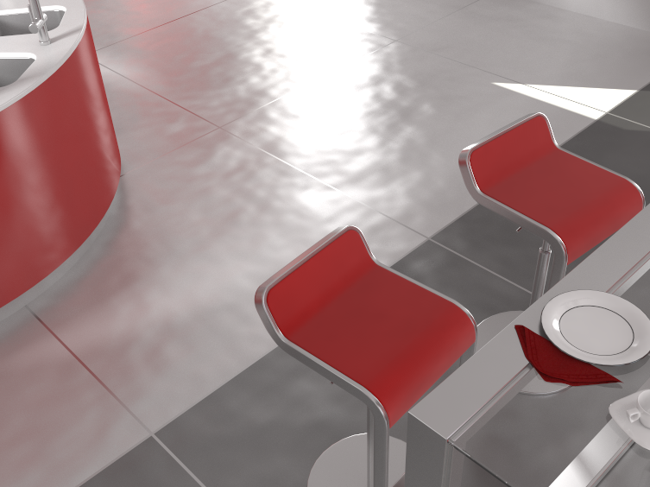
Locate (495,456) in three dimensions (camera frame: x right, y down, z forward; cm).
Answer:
(30, 37, 135)

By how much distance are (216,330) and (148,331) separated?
27 cm

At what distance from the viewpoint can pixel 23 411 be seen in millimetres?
2735

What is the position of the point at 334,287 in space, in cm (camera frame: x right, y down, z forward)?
(3, 12, 208)

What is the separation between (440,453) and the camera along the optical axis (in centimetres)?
142

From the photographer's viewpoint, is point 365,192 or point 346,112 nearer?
point 365,192

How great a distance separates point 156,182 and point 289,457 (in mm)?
1839

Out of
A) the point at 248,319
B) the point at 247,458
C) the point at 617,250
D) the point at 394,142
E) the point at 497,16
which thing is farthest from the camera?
the point at 497,16

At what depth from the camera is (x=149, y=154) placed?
4098mm

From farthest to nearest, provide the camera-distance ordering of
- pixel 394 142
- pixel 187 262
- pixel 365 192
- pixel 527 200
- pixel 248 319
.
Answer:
pixel 394 142 > pixel 365 192 > pixel 187 262 > pixel 248 319 > pixel 527 200

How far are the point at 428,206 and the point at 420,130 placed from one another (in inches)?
27.7

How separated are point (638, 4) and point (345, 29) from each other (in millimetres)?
1873

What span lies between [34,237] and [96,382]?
0.67m

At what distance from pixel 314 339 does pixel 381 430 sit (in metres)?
0.28

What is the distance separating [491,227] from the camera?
349 centimetres

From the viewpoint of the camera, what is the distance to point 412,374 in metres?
1.88

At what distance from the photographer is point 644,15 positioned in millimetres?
5007

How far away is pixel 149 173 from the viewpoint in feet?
13.0

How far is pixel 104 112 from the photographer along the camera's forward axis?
11.6 feet

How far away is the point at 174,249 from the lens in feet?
11.3

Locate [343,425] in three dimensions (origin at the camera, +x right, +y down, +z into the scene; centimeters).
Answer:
(6, 63, 265)

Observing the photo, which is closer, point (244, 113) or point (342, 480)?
point (342, 480)

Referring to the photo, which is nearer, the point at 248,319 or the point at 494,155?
the point at 494,155
